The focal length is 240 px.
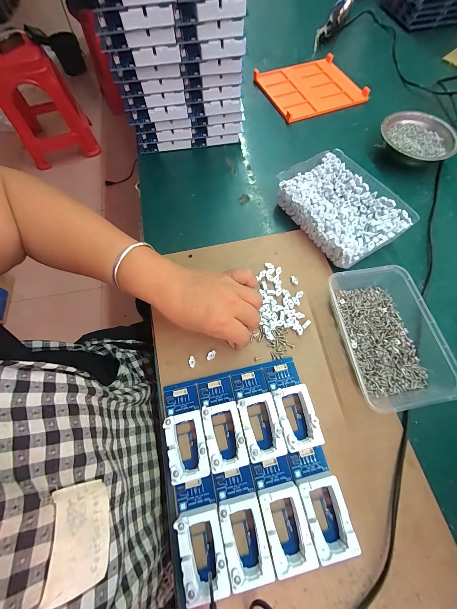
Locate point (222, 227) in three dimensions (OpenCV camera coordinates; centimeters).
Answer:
(-0.9, -12.3, 38.1)

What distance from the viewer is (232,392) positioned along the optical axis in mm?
287

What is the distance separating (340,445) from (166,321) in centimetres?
25.1

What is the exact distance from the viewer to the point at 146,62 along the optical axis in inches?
12.93

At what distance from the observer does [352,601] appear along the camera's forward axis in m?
0.218

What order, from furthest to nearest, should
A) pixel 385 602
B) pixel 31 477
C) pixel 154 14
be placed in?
pixel 154 14 > pixel 385 602 > pixel 31 477

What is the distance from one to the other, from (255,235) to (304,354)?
195 millimetres

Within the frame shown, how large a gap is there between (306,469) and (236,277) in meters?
0.222

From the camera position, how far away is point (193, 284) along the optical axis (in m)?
0.252

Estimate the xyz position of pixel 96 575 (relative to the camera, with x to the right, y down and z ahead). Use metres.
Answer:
(-0.087, 0.180, 0.159)

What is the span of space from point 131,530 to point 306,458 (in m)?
0.183

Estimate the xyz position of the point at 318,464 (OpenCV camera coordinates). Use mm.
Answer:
(98, 173, 259)

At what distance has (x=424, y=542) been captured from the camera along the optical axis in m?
0.237

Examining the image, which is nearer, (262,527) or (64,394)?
(64,394)

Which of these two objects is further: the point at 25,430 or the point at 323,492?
the point at 323,492

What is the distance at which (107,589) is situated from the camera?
0.163 metres

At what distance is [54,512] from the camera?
0.151m

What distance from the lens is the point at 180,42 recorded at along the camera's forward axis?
31.4 centimetres

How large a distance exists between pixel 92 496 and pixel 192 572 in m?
0.129

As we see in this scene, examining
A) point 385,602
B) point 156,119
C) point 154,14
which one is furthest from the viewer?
point 156,119

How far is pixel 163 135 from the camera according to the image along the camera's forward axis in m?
0.424

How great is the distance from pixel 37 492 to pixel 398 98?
81.2 centimetres

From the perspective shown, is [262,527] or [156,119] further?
[156,119]
